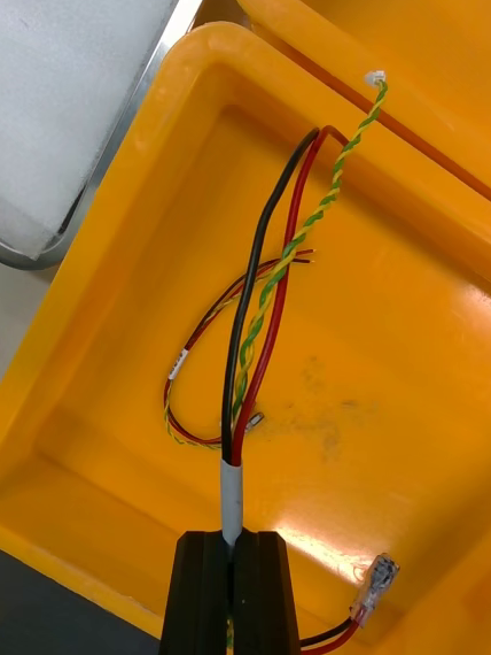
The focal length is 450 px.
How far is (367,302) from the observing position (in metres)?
0.27

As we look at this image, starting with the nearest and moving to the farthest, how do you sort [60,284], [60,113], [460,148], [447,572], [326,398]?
[460,148] < [60,284] < [60,113] < [326,398] < [447,572]

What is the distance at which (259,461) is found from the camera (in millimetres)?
309

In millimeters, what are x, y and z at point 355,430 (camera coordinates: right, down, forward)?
(72, 67, 299)

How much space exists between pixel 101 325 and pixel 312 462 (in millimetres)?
166

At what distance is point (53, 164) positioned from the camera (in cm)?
25.7

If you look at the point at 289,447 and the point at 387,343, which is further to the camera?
the point at 289,447

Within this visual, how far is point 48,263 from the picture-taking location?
252 mm

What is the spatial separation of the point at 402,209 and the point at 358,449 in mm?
157

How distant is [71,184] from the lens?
260 millimetres

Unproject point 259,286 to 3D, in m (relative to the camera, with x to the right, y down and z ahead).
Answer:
(0.009, -0.025, 0.274)

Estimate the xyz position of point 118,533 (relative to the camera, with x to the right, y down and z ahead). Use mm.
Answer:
(-85, 138, 301)

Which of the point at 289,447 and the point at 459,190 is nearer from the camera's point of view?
the point at 459,190

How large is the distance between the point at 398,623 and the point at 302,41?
0.38 m

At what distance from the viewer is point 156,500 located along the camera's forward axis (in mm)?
323

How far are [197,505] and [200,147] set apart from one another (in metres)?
0.24

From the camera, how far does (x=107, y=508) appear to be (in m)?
0.32

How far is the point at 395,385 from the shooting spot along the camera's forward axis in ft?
0.94

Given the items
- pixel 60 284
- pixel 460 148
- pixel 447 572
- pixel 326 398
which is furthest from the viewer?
pixel 447 572

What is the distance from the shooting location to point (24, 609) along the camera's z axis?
132.6 centimetres

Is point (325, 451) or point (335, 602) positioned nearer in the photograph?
point (325, 451)

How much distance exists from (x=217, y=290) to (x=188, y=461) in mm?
122

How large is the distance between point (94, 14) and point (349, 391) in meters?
0.26
